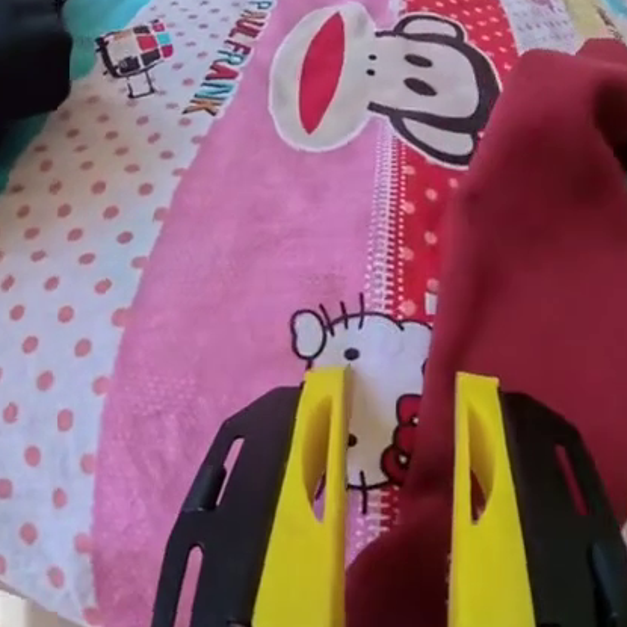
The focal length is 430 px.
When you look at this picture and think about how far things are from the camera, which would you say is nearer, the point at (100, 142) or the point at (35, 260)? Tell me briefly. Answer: It looks like the point at (35, 260) is nearer.
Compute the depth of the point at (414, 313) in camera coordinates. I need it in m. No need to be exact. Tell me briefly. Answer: About 0.19 metres from the camera.
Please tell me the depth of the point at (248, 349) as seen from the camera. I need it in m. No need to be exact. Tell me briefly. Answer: It's about 0.18 metres away.
